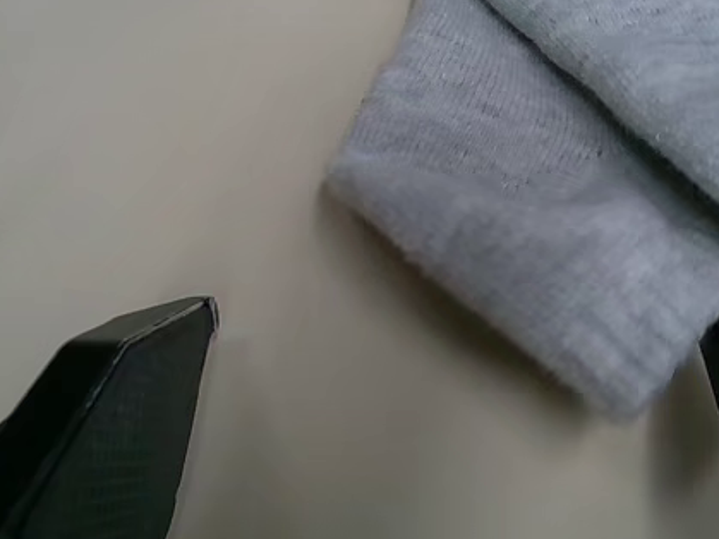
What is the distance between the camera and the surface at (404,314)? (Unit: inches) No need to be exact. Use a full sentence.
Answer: The surface at (404,314) sits 4 inches from the camera.
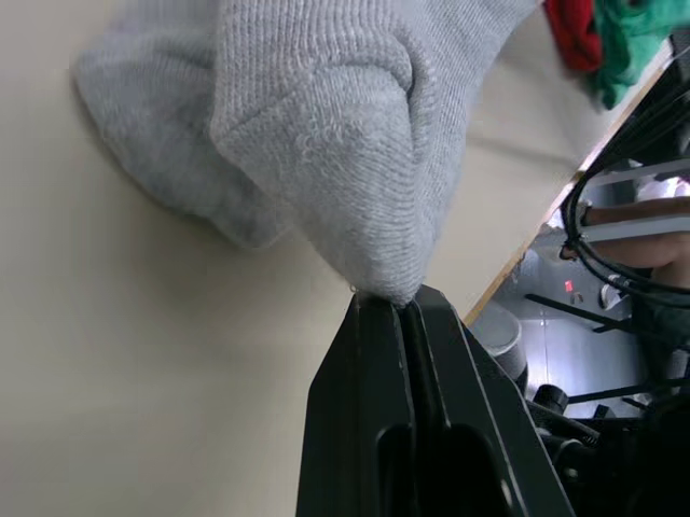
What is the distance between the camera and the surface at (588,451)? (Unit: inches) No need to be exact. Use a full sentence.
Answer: The surface at (588,451) sits 13 inches from the camera.
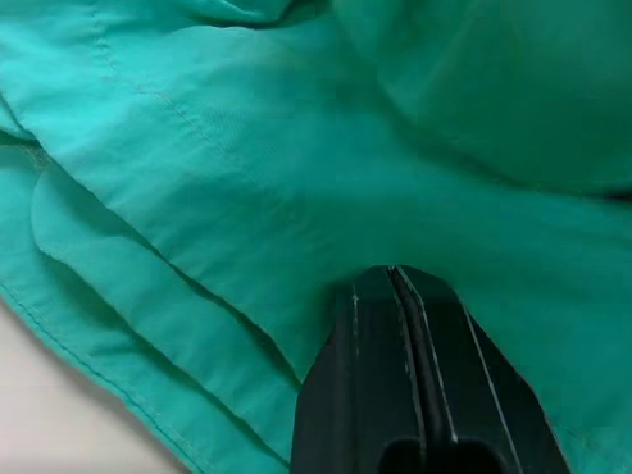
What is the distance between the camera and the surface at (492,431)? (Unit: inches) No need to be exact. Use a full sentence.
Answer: The surface at (492,431) sits 2 inches from the camera.
